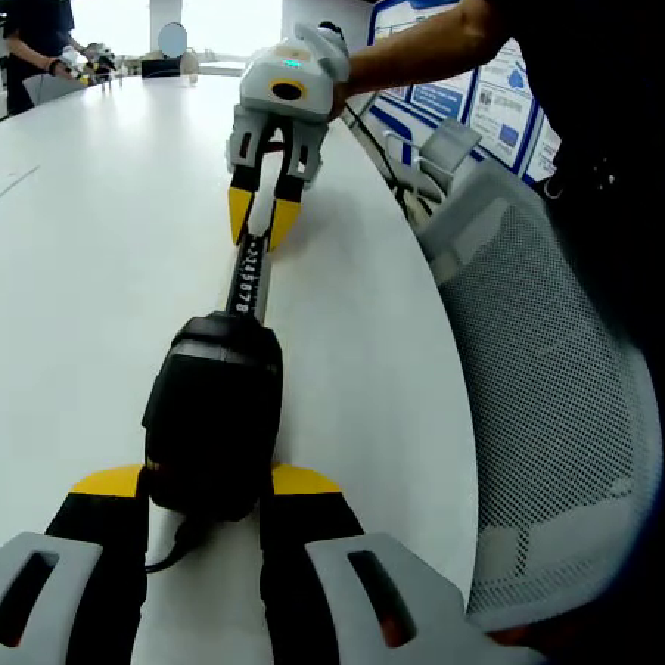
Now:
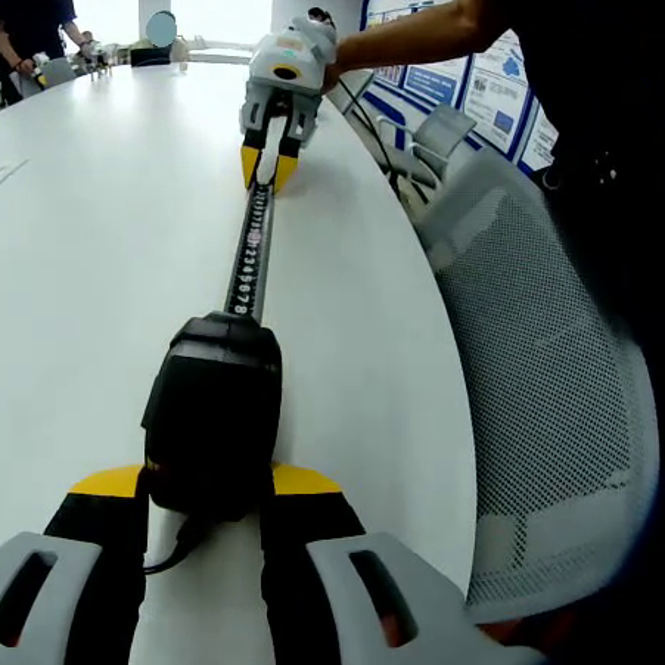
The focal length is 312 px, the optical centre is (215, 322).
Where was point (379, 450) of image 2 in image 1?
[380, 454]
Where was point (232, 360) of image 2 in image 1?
[233, 360]
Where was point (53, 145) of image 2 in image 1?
[64, 153]
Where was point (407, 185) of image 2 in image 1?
[413, 199]
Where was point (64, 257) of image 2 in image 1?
[72, 261]
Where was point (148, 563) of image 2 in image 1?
[148, 562]
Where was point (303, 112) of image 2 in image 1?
moved
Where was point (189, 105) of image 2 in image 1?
[198, 117]
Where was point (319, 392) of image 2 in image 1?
[320, 397]
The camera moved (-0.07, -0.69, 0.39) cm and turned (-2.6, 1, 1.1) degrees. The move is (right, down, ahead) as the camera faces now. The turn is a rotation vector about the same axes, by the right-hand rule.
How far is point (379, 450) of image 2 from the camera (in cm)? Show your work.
Same point in image 1: (380, 454)
Lens distortion: too large to triangulate
Estimated depth ≈ 16.7 cm
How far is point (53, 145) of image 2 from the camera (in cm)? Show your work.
Same point in image 1: (64, 153)
Lens distortion: too large to triangulate
Estimated depth ≈ 43.4 cm
